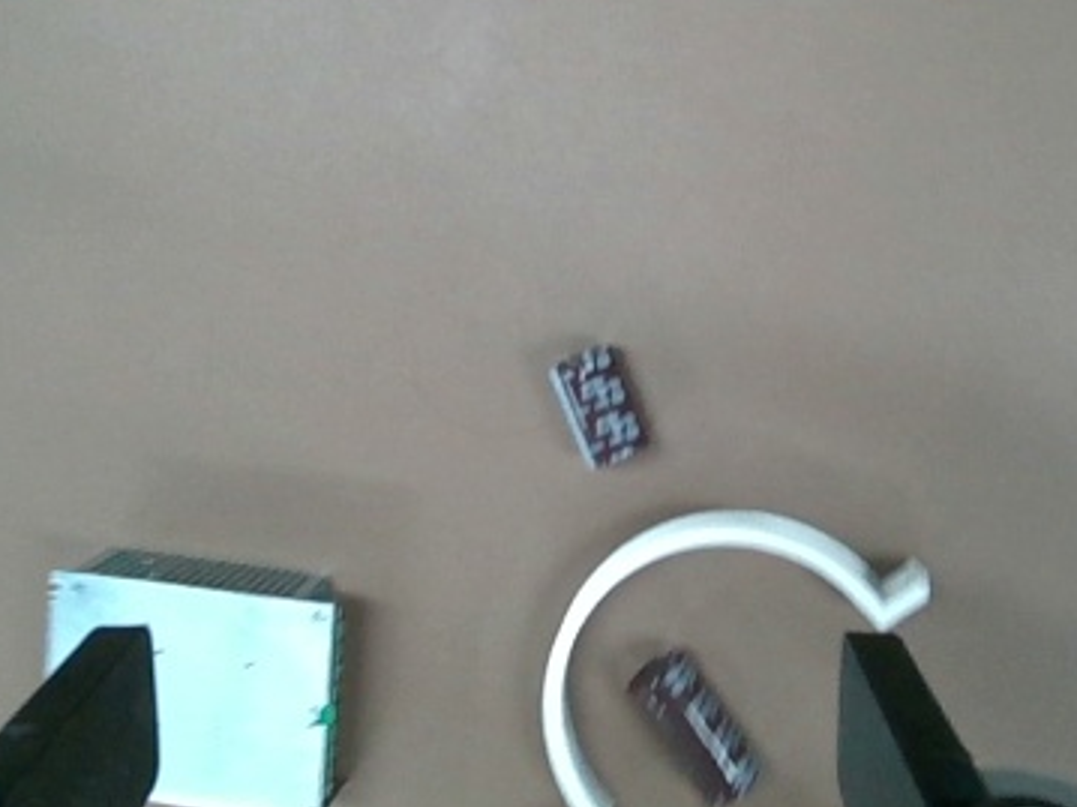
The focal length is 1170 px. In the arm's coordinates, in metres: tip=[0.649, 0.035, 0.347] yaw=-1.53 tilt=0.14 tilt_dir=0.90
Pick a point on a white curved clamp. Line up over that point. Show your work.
White curved clamp: at (892, 601)
Spot straight below the gripper: (635, 404)
Error right in the image ≈ 0.106 m
Error up in the image ≈ -0.082 m
Image right, in the arm's axes = (cos(yaw), sin(yaw)) = (cos(-1.53), sin(-1.53)) = (0.041, -0.999)
Image up, in the arm's axes = (-sin(yaw), cos(yaw)) = (0.999, 0.041)
Move = error right · image right + error up · image up = 0.106 · (0.041, -0.999) + (-0.082) · (0.999, 0.041) = (-0.078, -0.109) m
Target = tip + move = (0.649, 0.035) + (-0.078, -0.109) = (0.571, -0.074) m
Distance to move = √((-0.078)² + (-0.109)²) = 0.134 m
Lined up to begin with (within 0.02 m)? 0.134 ≥ 0.02, so no
